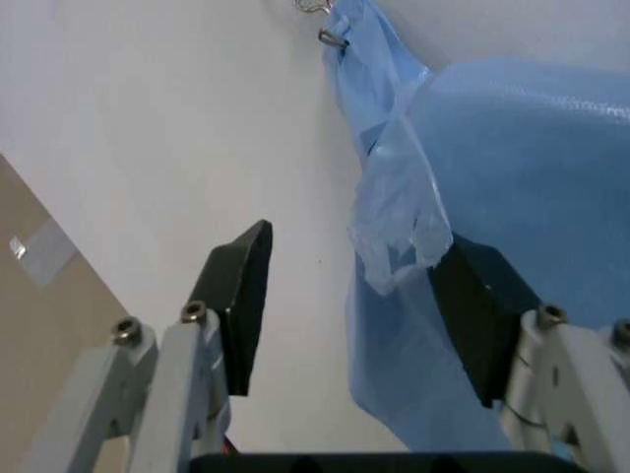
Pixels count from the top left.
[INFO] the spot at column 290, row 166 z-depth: 23.4 centimeters
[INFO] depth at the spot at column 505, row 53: 13.1 centimeters
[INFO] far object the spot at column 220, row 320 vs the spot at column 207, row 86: The spot at column 207, row 86
